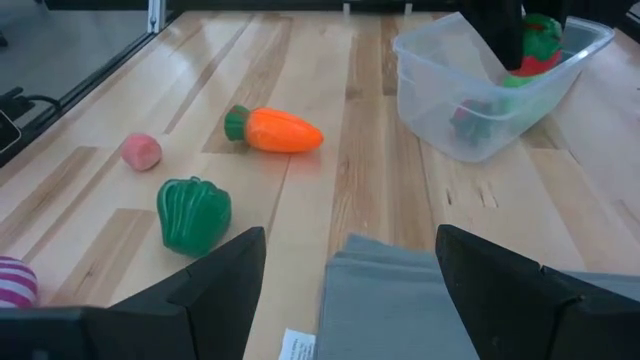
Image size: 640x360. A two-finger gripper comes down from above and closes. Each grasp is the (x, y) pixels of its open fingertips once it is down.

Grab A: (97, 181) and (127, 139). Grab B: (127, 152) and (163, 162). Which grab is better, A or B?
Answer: B

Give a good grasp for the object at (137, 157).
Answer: [[114, 170], [173, 146]]

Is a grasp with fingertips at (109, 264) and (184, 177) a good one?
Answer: No

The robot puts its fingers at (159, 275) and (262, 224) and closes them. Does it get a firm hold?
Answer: No

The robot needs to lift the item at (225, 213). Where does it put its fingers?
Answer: [[149, 248], [246, 202]]

